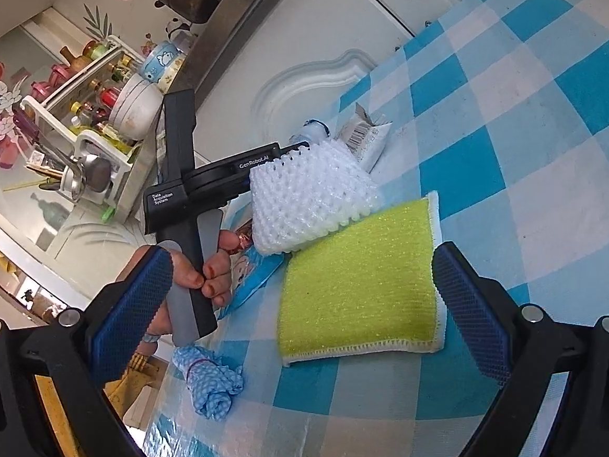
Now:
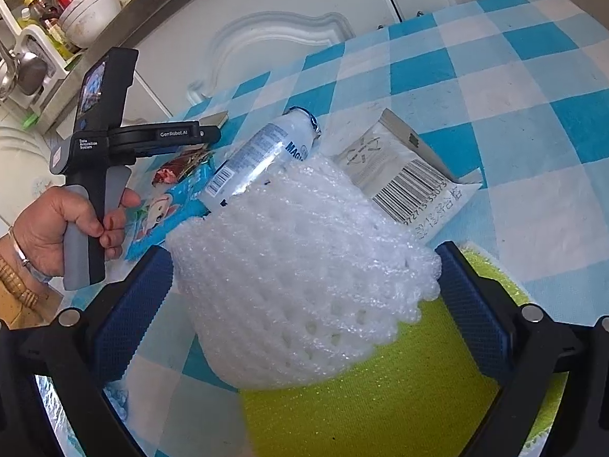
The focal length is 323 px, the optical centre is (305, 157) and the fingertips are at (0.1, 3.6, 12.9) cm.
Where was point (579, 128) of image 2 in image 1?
[587, 96]
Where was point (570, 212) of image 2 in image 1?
[588, 190]
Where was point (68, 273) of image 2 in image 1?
[176, 328]
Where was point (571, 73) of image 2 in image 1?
[571, 38]
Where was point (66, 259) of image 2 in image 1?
[171, 316]
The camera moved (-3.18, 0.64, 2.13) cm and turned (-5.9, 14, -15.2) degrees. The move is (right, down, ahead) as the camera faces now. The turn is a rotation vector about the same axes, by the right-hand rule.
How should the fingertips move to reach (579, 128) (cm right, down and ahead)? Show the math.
Same point in image 1: (587, 96)
Lens distortion: significant, but it mostly cancels in the depth
Corrected for the turn = (587, 96) rotated by (5.9, -14, 15.2) degrees = (482, 130)
Shift in x = 482 - 579 = -97 px
Pixels from centre = 482 - 305 = 177 px
Depth = (focal length * move right - pixels from centre * move ahead) / shift = (323 * (-3.18) - 177 * 2.13) / (-97) = (-1027.14 - 377.01) / (-97) = -1404.15 / (-97) = 14.5 cm
Right of the camera: about 17.0 cm
Down from the camera: about -1.8 cm
From the fingertips = (right, down, depth) - fingertips = (17.0, -1.8, 14.5) - (0.1, 3.6, 12.9) = (16.9, -5.4, 1.6) cm
Between the fingers? no
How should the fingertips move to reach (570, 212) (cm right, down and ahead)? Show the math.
Same point in image 1: (588, 190)
Lens distortion: too large to triangulate
Estimated depth: about 11.1 cm
Right of the camera: about 12.4 cm
Down from the camera: about 2.6 cm
From the fingertips = (right, down, depth) - fingertips = (12.4, 2.6, 11.1) - (0.1, 3.6, 12.9) = (12.3, -1.0, -1.8) cm
Between the fingers? no
